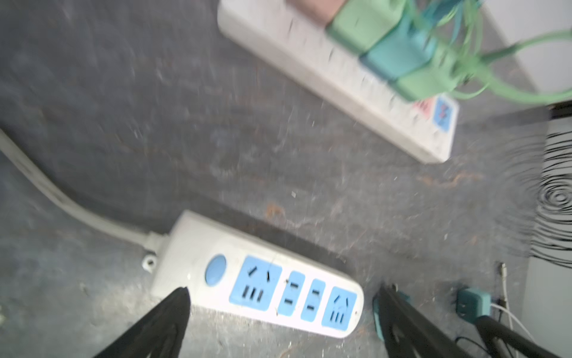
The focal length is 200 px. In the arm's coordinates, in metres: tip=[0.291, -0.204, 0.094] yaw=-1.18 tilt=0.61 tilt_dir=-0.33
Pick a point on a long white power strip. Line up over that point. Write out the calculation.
Long white power strip: at (245, 277)
Where the gripper would land: (246, 252)
Error right in the picture: about -0.001 m
Error up in the picture: about -0.018 m
Picture right, in the arm's axes = (cos(yaw), sin(yaw)) = (cos(-1.18), sin(-1.18)) = (0.381, -0.925)
Picture up, in the arm's axes = (-sin(yaw), cos(yaw)) = (0.925, 0.381)
Move = error right * picture right + error up * picture up = -0.001 * (0.381, -0.925) + (-0.018) * (0.925, 0.381) = (-0.017, -0.006) m
Target = tip + move = (0.291, -0.204) + (-0.017, -0.006) = (0.274, -0.210) m
Distance to move = sqrt((-0.017)^2 + (-0.006)^2) = 0.018 m
Lined up before the move (within 0.02 m)? 0.018 < 0.02, so yes
